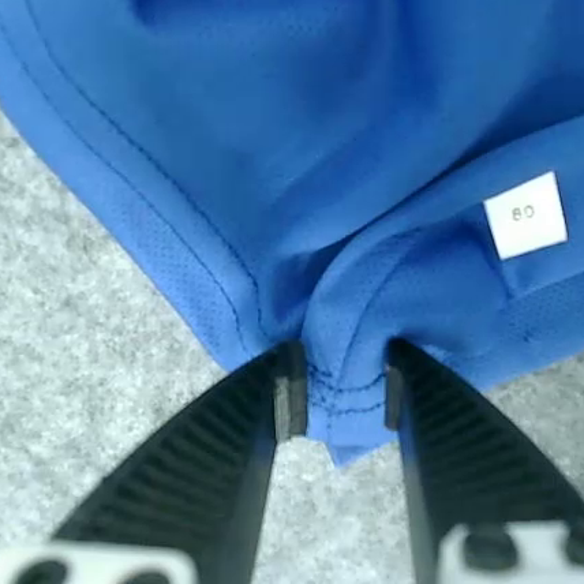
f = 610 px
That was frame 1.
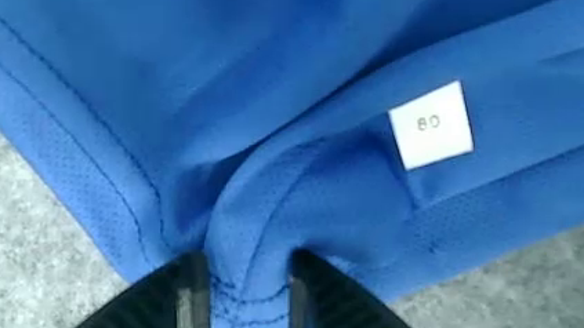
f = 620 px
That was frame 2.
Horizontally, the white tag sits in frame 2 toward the right.
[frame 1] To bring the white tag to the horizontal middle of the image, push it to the left.
